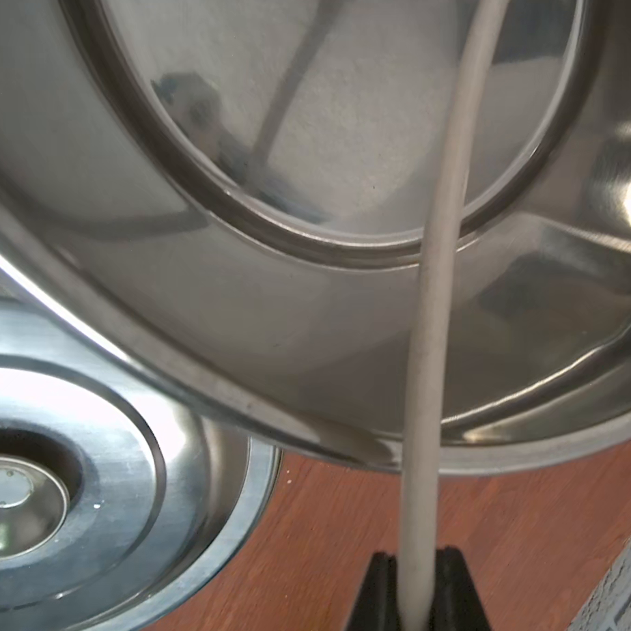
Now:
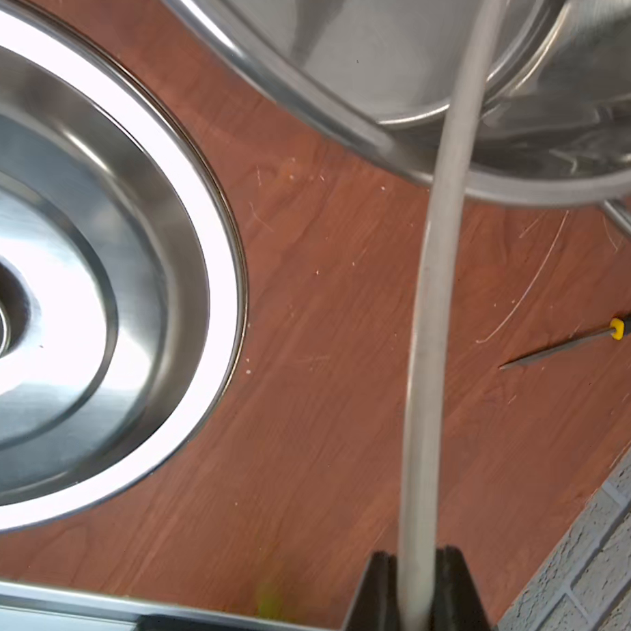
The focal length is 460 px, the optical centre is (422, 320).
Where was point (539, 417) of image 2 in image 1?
[574, 473]
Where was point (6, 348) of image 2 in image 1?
[68, 511]
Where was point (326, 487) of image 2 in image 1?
hidden
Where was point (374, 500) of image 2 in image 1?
hidden
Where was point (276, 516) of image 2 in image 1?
[324, 601]
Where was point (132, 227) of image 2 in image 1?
hidden
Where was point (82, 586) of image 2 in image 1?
out of view
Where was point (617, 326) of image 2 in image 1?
out of view
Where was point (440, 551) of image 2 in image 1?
on the gripper
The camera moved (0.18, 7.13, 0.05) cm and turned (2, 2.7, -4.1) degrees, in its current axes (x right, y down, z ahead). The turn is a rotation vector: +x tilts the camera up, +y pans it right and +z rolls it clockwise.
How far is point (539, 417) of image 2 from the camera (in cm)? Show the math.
Same point in image 1: (574, 473)
Lens distortion: small, but non-square pixels can throw off triangulation
Depth ≈ 41.5 cm
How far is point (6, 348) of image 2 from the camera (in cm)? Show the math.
Same point in image 1: (68, 511)
Lens distortion: small, but non-square pixels can throw off triangulation
Depth ≈ 21.5 cm
